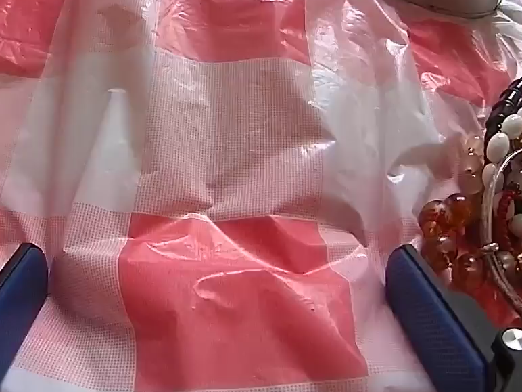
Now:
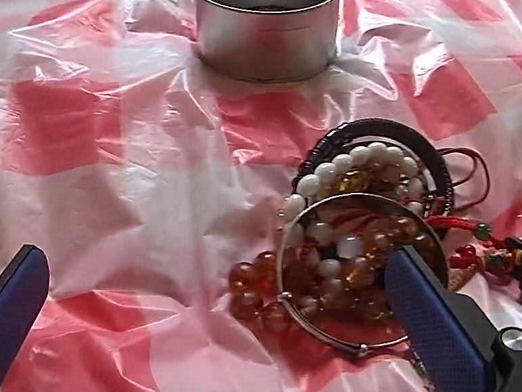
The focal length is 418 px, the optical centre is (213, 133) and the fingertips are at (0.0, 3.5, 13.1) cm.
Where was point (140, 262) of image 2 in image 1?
[329, 186]
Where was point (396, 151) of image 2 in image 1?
out of view
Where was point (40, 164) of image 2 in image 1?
[206, 48]
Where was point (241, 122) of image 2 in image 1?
[425, 44]
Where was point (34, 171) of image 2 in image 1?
[199, 55]
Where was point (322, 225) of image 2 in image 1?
out of view
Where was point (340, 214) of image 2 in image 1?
out of view
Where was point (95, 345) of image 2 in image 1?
[284, 292]
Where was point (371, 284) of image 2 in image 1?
out of view
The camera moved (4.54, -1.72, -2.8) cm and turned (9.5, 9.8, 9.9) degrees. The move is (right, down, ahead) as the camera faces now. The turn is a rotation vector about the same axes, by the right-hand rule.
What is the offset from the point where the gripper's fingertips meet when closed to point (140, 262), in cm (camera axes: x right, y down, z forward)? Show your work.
Match in image 1: (329, 186)
Lens distortion: small
With the camera's turn undone = (329, 186) rotated by (-9.5, -9.8, -9.9) degrees = (271, 240)
Disparity in x = 271 - 140 = 131 px
Pixels from centre = 271 - 213 = 58 px
Depth = (focal length · move right - pixels from centre · move ahead) / disparity = (418 · 4.54 - 58 · (-2.8)) / 131 = (1897.72 - (-162.4)) / 131 = 2060.12 / 131 = 15.7 cm
Right of the camera ≈ -2.9 cm
Down from the camera ≈ 5.1 cm
From the fingertips = (right, down, depth) - fingertips = (-2.9, 5.1, 15.7) - (0.0, 3.5, 13.1) = (-2.9, 1.6, 2.6) cm
Between the fingers? no
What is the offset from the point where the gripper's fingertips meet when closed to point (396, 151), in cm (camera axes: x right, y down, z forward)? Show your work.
Match in image 1: out of view, so can't triangulate
Depth by eye ≈ 17.7 cm
Right of the camera ≈ 8.3 cm
Down from the camera ≈ 0.8 cm
From the fingertips = (right, down, depth) - fingertips = (8.3, 0.8, 17.7) - (0.0, 3.5, 13.1) = (8.3, -2.7, 4.6) cm
Between the fingers? no
